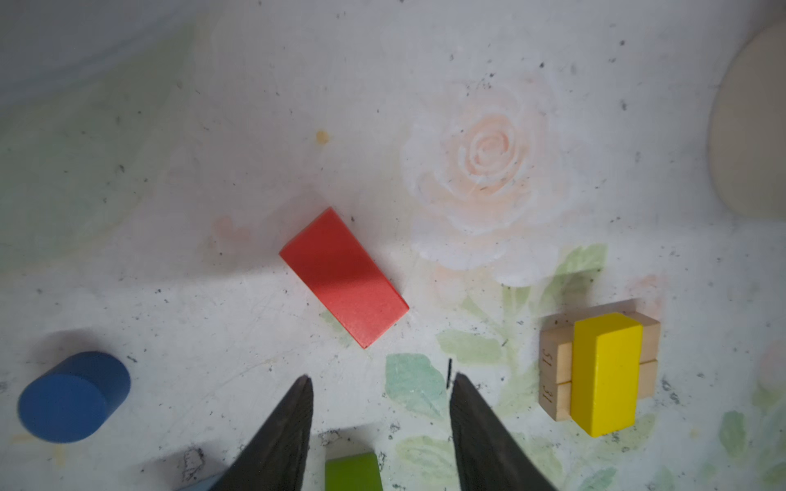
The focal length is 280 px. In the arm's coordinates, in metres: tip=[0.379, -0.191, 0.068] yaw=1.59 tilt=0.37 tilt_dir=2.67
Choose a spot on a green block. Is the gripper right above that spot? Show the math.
Green block: pixel (350, 473)
Spot straight below the gripper: (365, 336)
Error right in the image ≈ -0.008 m
Error up in the image ≈ -0.078 m
Image right, in the arm's axes = (cos(yaw), sin(yaw)) = (cos(1.59), sin(1.59)) = (-0.019, 1.000)
Image up, in the arm's axes = (-sin(yaw), cos(yaw)) = (-1.000, -0.019)
Move = error right * image right + error up * image up = -0.008 * (-0.019, 1.000) + (-0.078) * (-1.000, -0.019) = (0.078, -0.007) m
Target = tip + move = (0.379, -0.191) + (0.078, -0.007) = (0.457, -0.198) m
Distance to move = sqrt(0.078^2 + (-0.007)^2) = 0.078 m
Lined up (within 0.02 m)? 0.078 >= 0.02, so no
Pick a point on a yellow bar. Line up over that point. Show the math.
Yellow bar: pixel (607, 336)
Spot straight below the gripper: (365, 336)
Error right in the image ≈ 0.128 m
Error up in the image ≈ -0.007 m
Image right, in the arm's axes = (cos(yaw), sin(yaw)) = (cos(1.59), sin(1.59)) = (-0.019, 1.000)
Image up, in the arm's axes = (-sin(yaw), cos(yaw)) = (-1.000, -0.019)
Move = error right * image right + error up * image up = 0.128 * (-0.019, 1.000) + (-0.007) * (-1.000, -0.019) = (0.005, 0.128) m
Target = tip + move = (0.379, -0.191) + (0.005, 0.128) = (0.384, -0.063) m
Distance to move = sqrt(0.005^2 + 0.128^2) = 0.128 m
Already lined up (within 0.02 m)? 0.128 >= 0.02, so no
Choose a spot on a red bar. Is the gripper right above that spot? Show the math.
Red bar: pixel (326, 256)
Spot straight below the gripper: (365, 336)
Error right in the image ≈ -0.018 m
Error up in the image ≈ 0.037 m
Image right, in the arm's axes = (cos(yaw), sin(yaw)) = (cos(1.59), sin(1.59)) = (-0.019, 1.000)
Image up, in the arm's axes = (-sin(yaw), cos(yaw)) = (-1.000, -0.019)
Move = error right * image right + error up * image up = -0.018 * (-0.019, 1.000) + 0.037 * (-1.000, -0.019) = (-0.037, -0.019) m
Target = tip + move = (0.379, -0.191) + (-0.037, -0.019) = (0.342, -0.210) m
Distance to move = sqrt((-0.037)^2 + (-0.019)^2) = 0.042 m
Lined up (within 0.02 m)? 0.042 >= 0.02, so no
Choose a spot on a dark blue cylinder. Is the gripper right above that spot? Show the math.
Dark blue cylinder: pixel (75, 396)
Spot straight below the gripper: (365, 336)
Error right in the image ≈ -0.120 m
Error up in the image ≈ -0.013 m
Image right, in the arm's axes = (cos(yaw), sin(yaw)) = (cos(1.59), sin(1.59)) = (-0.019, 1.000)
Image up, in the arm's axes = (-sin(yaw), cos(yaw)) = (-1.000, -0.019)
Move = error right * image right + error up * image up = -0.120 * (-0.019, 1.000) + (-0.013) * (-1.000, -0.019) = (0.015, -0.120) m
Target = tip + move = (0.379, -0.191) + (0.015, -0.120) = (0.394, -0.311) m
Distance to move = sqrt(0.015^2 + (-0.120)^2) = 0.121 m
Lined up (within 0.02 m)? 0.121 >= 0.02, so no
